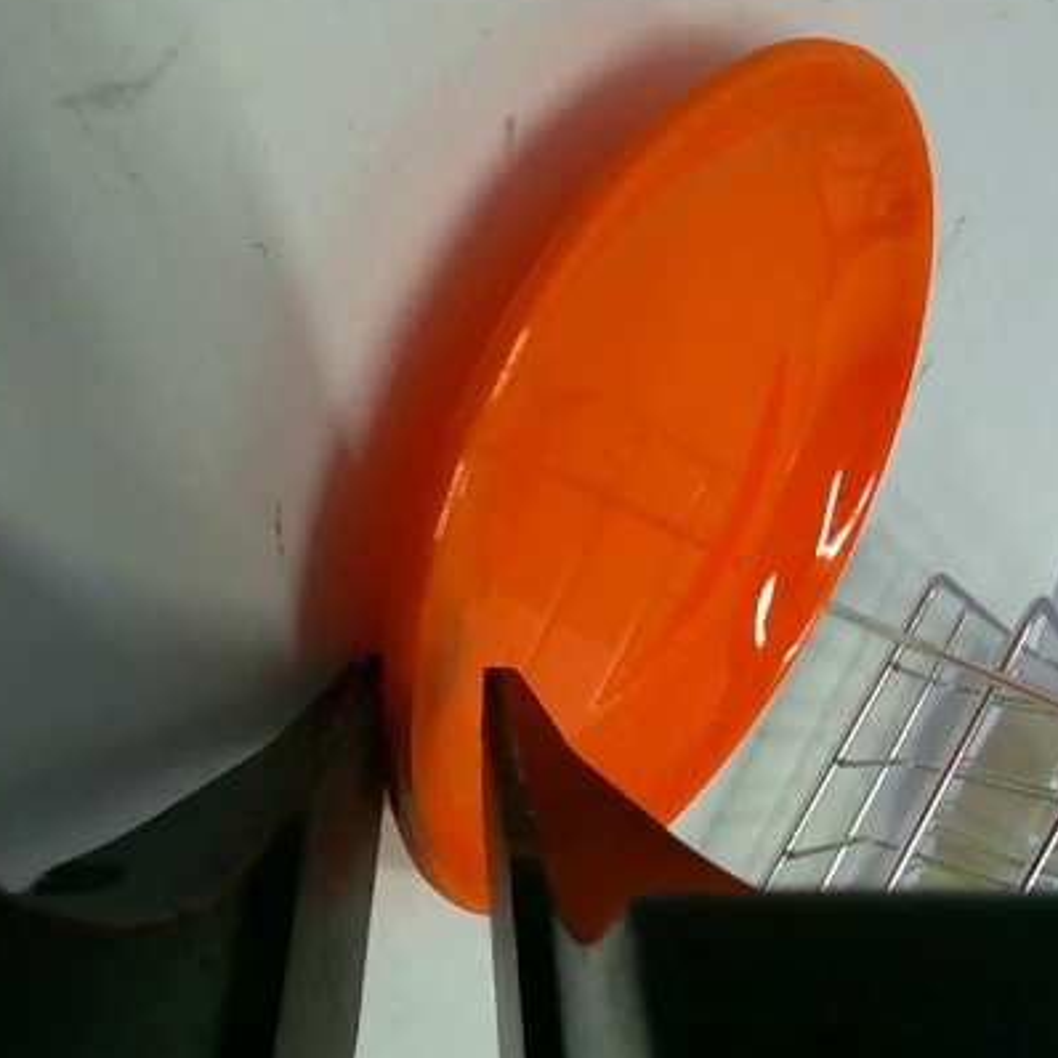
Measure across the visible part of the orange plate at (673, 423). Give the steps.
Real size ≈ 14.0 cm
Edges: (446, 893), (866, 54)
Size in the image = √((866 − 446)² + (893 − 54)²) = 938 px
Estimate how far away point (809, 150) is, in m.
0.162
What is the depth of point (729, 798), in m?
0.307
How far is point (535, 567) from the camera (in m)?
0.163
